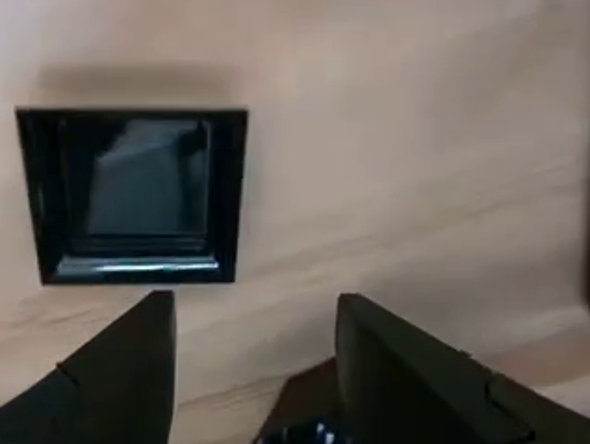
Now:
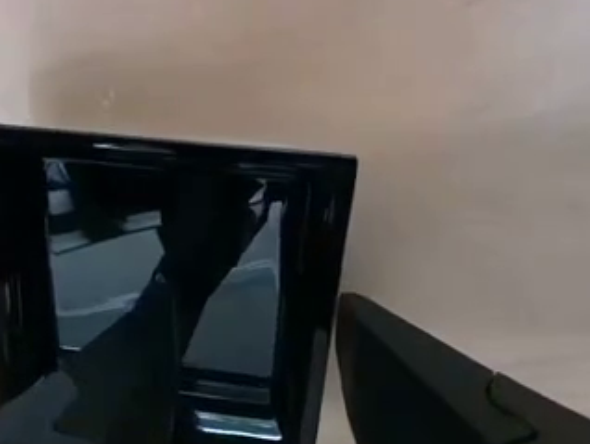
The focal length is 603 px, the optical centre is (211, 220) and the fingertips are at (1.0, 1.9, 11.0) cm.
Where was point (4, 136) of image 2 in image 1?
[49, 113]
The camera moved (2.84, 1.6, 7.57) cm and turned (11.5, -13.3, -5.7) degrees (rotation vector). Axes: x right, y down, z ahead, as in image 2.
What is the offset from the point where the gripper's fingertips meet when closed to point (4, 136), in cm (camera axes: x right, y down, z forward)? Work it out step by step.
In image 1: (49, 113)
Lens distortion: small
Without the rotation = (49, 113) rotated by (-11.5, 13.3, 5.7) degrees = (199, 229)
Parallax in x = 199 - 4 = 195 px
Pixels from centre = 199 - 211 = -12 px
Depth = (focal length · move right - pixels from centre · move ahead) / parallax = (603 · 2.84 - (-12) · 7.57) / 195 = (1712.52 - (-90.84)) / 195 = 1803.36 / 195 = 9.2 cm
Right of the camera = (x - centre x) · depth / focal length = (4 - 211) · 9.2 / 603 = -3.2 cm
Down from the camera = (y - centre y) · depth / focal length = (136 - 220) · 9.2 / 603 = -1.3 cm
From the fingertips = (right, down, depth) - fingertips = (-3.2, -1.3, 9.2) - (1.0, 1.9, 11.0) = (-4.2, -3.2, -1.8) cm
Would the fingertips close on that exact spot? no
